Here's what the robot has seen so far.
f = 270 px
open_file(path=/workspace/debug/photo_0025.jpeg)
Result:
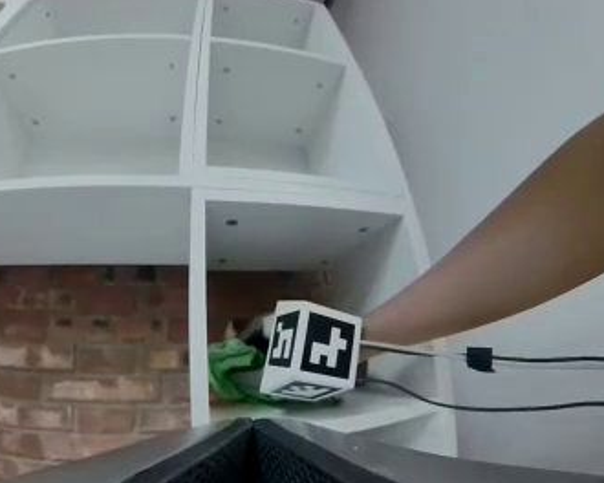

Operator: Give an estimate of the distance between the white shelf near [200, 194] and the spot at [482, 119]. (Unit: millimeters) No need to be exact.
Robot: 675
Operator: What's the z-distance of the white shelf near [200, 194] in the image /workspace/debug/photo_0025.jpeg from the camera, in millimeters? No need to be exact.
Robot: 281
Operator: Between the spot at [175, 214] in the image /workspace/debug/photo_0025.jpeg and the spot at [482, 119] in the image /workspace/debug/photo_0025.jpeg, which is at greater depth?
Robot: spot at [482, 119] in the image /workspace/debug/photo_0025.jpeg
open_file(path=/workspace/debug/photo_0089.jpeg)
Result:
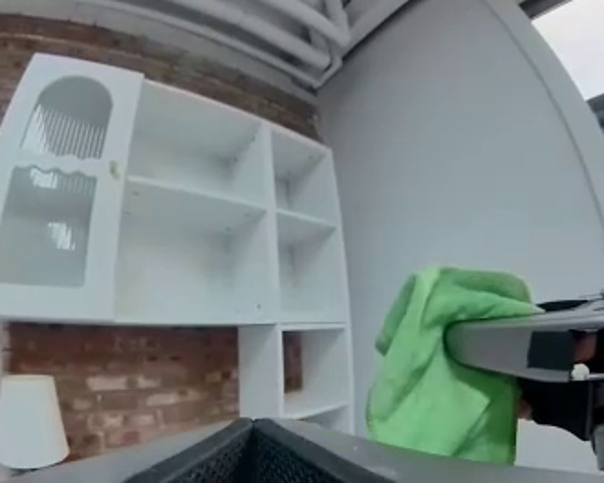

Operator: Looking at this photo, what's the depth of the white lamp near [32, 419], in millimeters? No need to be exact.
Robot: 302
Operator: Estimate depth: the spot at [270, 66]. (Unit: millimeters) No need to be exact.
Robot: 1427
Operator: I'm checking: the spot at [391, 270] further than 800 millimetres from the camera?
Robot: yes
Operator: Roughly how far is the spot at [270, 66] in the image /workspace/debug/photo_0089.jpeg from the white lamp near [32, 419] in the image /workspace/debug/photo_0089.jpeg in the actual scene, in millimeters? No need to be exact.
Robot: 1753
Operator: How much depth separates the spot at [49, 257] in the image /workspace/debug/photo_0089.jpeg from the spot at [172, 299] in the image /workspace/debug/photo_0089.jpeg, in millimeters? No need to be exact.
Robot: 372
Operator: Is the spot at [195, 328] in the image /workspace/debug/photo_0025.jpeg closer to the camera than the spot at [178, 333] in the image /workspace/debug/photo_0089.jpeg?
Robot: yes
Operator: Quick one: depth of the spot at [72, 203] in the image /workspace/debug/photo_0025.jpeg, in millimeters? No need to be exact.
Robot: 259
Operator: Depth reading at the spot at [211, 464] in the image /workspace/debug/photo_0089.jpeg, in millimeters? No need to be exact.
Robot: 65
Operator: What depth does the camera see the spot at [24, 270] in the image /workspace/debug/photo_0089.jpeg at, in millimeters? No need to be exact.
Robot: 351
